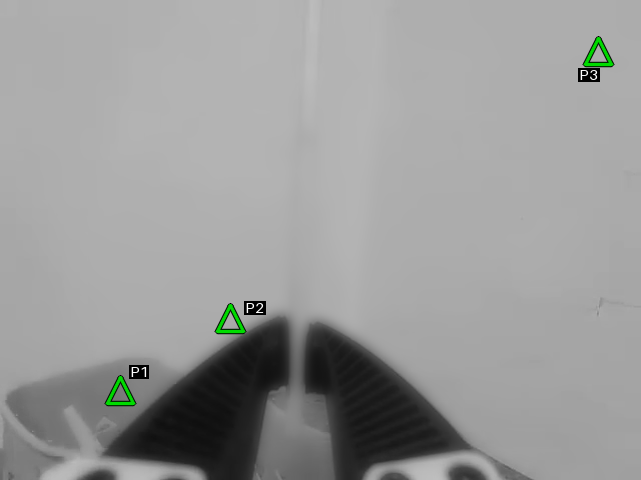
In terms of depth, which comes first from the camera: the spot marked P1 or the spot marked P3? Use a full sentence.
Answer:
Checking the spot marked P1 against the spot marked P3, the one with less depth is the spot marked P1.
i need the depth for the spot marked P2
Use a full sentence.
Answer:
The image puts the spot marked P2 at a depth of 22 in.
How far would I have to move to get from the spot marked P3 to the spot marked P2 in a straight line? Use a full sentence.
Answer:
The 3D distance between the spot marked P3 and the spot marked P2 comes to 19 in.
